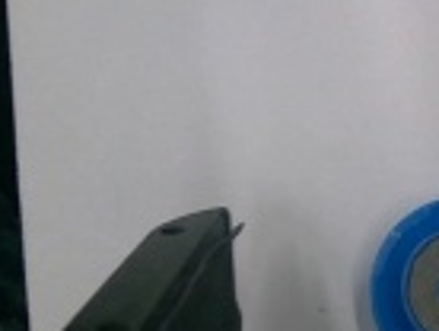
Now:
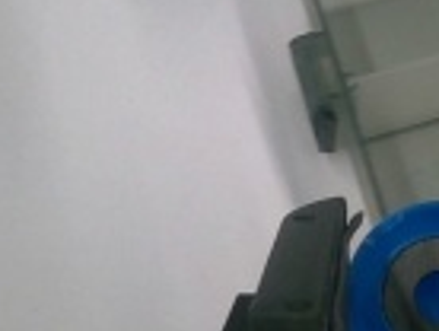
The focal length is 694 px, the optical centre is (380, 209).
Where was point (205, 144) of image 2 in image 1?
out of view
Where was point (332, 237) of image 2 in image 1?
on the gripper
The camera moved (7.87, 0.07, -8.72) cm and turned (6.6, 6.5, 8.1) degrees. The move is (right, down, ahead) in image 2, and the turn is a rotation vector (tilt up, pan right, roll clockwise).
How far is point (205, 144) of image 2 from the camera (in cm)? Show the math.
Match in image 1: out of view, so can't triangulate
Estimated depth ≈ 21.2 cm
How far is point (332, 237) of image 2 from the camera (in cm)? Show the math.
Match in image 1: it moves with the camera, so can't triangulate
Estimated depth ≈ 8.7 cm
